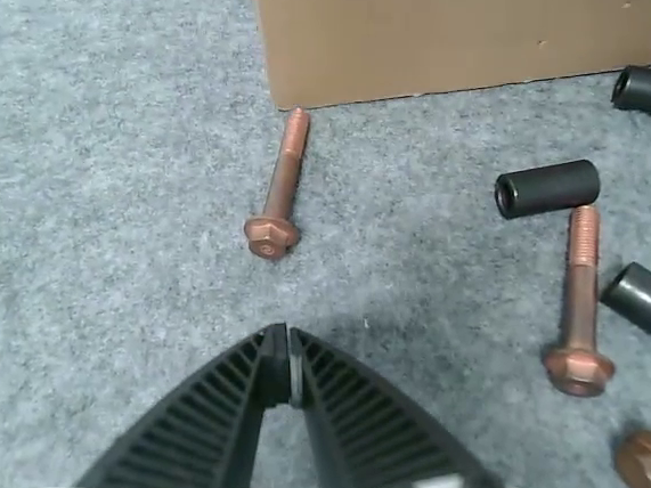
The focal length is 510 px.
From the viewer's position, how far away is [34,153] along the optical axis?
23.4 cm

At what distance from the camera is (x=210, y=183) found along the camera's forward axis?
0.731 feet

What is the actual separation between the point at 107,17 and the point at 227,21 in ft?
0.218

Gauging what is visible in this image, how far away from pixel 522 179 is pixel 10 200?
21.2cm

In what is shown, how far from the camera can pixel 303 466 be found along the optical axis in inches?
6.52

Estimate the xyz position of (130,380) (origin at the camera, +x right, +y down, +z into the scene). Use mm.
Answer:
(-69, 48, 182)

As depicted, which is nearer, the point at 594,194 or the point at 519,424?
the point at 519,424

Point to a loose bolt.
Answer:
(279, 194)

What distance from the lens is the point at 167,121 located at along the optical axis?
24.2 centimetres

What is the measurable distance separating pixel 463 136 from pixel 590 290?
0.284 feet

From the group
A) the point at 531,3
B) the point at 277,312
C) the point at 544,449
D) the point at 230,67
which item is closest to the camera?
the point at 544,449

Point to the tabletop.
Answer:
(81, 203)

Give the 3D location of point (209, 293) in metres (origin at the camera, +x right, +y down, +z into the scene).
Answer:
(-0.045, 0.019, 0.197)

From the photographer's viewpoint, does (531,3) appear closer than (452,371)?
No

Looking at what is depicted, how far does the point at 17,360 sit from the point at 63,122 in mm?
116

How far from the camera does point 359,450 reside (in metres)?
0.090

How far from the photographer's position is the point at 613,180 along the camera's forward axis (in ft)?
0.711

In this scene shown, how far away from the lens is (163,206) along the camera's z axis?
8.56 inches

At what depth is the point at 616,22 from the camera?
233 millimetres
